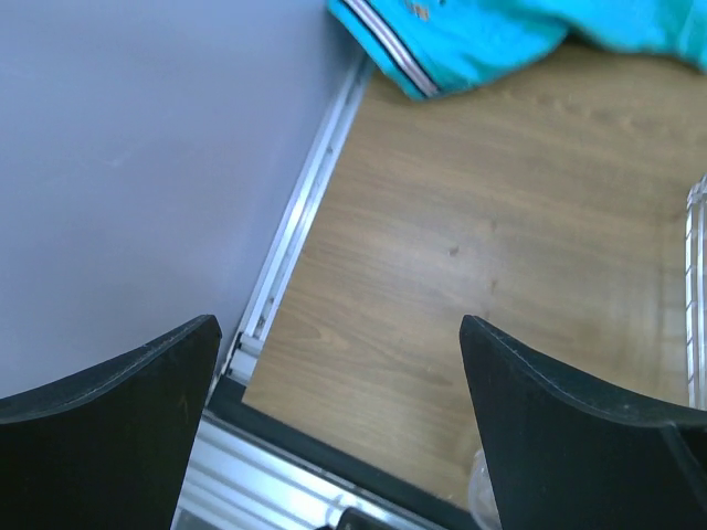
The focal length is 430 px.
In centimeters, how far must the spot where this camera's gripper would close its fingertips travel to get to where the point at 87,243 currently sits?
19.1

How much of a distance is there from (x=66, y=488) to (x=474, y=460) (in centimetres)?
38.3

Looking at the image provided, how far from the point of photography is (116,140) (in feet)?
0.819

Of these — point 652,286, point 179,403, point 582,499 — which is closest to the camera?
point 582,499

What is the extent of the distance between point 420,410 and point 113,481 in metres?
0.352

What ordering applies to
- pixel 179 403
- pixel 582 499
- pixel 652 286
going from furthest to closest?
pixel 652 286 → pixel 179 403 → pixel 582 499

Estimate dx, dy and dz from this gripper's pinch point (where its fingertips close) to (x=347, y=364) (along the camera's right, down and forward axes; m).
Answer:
(-0.003, 0.075, 0.278)

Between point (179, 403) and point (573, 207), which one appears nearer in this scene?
point (179, 403)

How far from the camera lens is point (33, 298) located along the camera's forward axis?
0.773 ft

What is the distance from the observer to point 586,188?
404mm

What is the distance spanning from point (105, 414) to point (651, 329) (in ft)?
1.408

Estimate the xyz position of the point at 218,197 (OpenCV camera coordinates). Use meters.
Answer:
(-0.117, -0.062, 0.366)

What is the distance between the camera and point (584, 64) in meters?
0.417

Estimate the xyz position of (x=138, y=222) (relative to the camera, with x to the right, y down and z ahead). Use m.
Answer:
(-0.147, -0.032, 0.289)

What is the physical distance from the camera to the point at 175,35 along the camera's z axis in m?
0.262

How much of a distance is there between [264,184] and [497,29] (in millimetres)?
259

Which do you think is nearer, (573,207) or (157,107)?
(157,107)

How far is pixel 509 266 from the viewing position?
0.409 meters

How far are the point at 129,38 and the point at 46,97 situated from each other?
0.192 feet

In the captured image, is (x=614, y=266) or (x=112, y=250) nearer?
(x=112, y=250)

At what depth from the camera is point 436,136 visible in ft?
1.434

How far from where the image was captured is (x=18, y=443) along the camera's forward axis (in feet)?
0.206

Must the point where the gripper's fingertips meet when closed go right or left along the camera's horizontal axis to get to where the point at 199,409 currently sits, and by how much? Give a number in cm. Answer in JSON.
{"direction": "left", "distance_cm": 4.2}

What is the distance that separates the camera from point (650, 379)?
0.375 m

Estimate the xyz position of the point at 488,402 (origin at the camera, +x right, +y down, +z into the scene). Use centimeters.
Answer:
(3.7, 3.7, 11.9)

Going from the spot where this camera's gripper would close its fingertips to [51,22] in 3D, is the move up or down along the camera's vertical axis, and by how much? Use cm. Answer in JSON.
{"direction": "up", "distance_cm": 13.2}

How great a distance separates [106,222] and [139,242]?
0.035 meters
